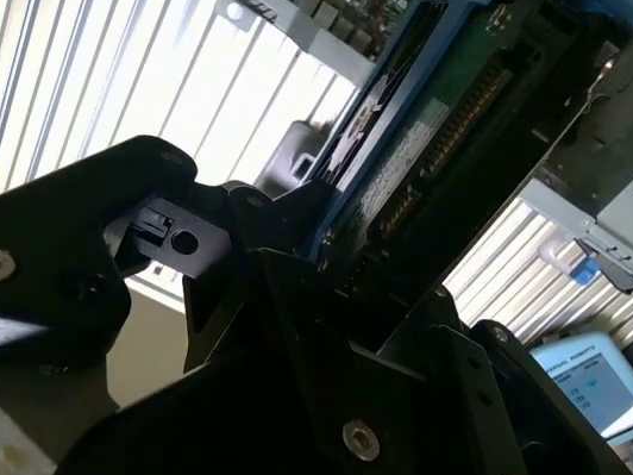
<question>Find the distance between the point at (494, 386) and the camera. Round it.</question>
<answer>In this image, the depth of the point at (494, 386) is roughly 9 centimetres.</answer>
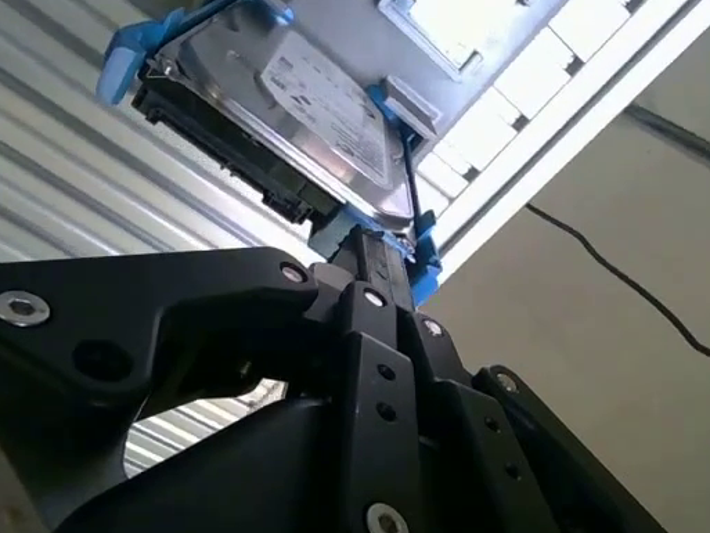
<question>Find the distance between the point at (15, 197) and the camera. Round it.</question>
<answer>In this image, the depth of the point at (15, 197) is roughly 33 centimetres.</answer>
